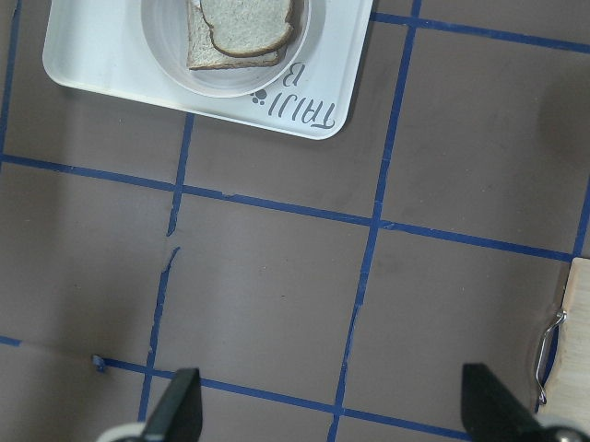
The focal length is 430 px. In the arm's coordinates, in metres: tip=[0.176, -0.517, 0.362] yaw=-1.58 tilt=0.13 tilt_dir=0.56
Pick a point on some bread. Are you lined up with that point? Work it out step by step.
Bread: at (249, 28)
Where the gripper would land: (329, 267)
Error right in the picture: about -0.082 m
Error up in the picture: about 0.271 m
Picture right, in the arm's axes = (cos(yaw), sin(yaw)) = (cos(-1.58), sin(-1.58)) = (-0.009, -1.000)
Picture up, in the arm's axes = (-sin(yaw), cos(yaw)) = (1.000, -0.009)
Move = error right * picture right + error up * picture up = -0.082 * (-0.009, -1.000) + 0.271 * (1.000, -0.009) = (0.272, 0.080) m
Goal = tip + move = (0.176, -0.517) + (0.272, 0.080) = (0.448, -0.437) m
Distance to move = sqrt(0.272^2 + 0.080^2) = 0.284 m
Lined up (within 0.02 m)? 0.284 >= 0.02, so no
